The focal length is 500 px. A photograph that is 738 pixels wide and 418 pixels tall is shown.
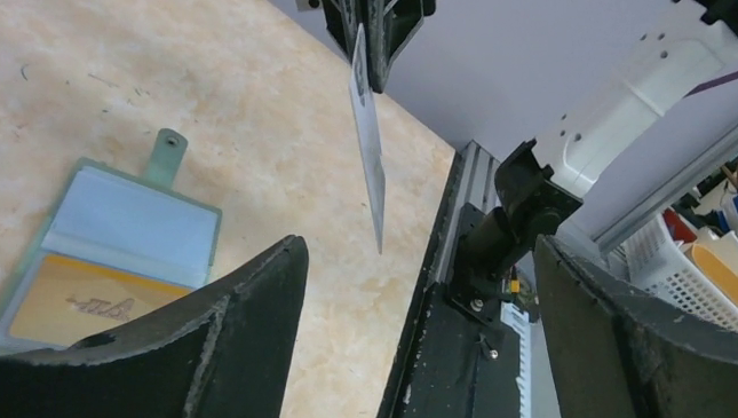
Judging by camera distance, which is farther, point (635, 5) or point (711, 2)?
point (635, 5)

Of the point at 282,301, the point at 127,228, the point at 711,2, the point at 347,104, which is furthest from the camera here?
the point at 347,104

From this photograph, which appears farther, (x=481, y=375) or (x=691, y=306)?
(x=691, y=306)

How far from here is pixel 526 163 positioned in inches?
19.45

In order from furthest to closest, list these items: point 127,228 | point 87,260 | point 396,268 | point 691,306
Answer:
point 691,306, point 396,268, point 127,228, point 87,260

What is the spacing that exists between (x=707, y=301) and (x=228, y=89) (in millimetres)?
754

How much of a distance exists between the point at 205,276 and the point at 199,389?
285 millimetres

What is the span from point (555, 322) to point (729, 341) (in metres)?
0.054

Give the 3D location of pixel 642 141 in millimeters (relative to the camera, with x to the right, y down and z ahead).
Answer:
(441, -109, 752)

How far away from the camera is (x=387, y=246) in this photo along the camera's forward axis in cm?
51.0

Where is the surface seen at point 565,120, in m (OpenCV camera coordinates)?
(0.195, -0.087, 0.469)

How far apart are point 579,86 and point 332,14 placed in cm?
60.5

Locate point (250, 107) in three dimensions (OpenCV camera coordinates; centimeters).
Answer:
(-12.4, -10.8, 53.0)

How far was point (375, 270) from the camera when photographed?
1.552ft

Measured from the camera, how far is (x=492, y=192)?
29.68 inches

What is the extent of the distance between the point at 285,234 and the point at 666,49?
1.190 feet

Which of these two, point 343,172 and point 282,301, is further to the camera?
point 343,172

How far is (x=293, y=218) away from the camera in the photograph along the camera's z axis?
17.99 inches

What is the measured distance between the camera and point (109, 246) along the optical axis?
32.4 centimetres

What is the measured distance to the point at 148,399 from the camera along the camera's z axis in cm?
6.7

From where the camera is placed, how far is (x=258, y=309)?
0.354 ft

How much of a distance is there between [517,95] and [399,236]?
385 millimetres

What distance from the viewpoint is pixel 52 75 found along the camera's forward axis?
0.405 metres
